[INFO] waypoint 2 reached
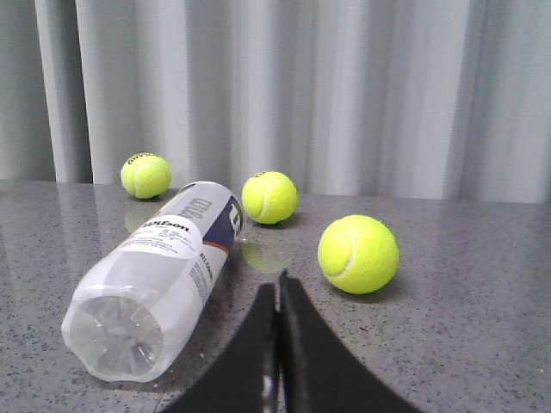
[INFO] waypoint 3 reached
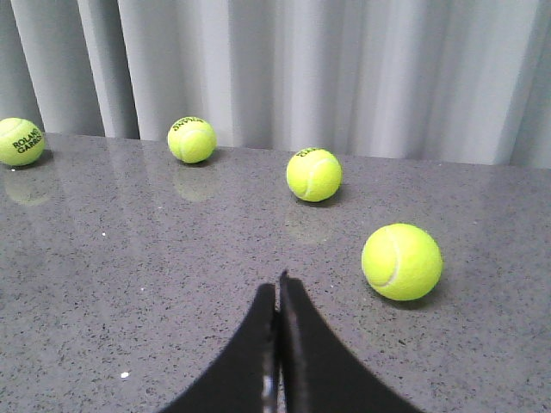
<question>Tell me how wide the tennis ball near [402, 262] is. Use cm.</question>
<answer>6.8</answer>
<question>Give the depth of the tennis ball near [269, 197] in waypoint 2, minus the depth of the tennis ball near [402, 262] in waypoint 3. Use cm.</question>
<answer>14.8</answer>
